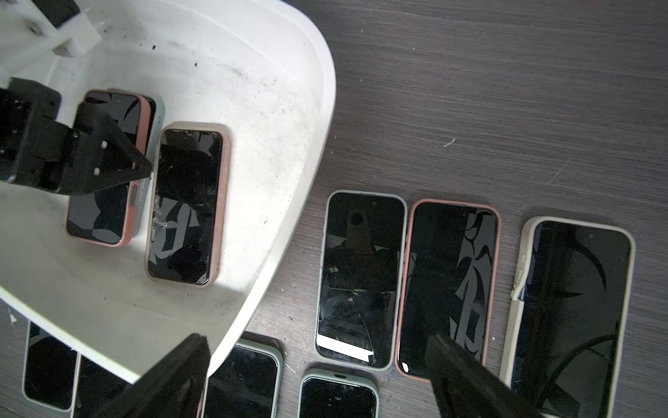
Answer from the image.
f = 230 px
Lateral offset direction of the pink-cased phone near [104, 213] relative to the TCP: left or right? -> left
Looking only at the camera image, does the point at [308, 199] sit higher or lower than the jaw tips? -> higher
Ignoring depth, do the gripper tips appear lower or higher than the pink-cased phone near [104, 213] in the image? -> lower
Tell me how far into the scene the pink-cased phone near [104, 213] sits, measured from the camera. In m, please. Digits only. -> 0.242
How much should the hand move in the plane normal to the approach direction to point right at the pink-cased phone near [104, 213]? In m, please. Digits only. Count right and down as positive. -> (-0.230, 0.023)
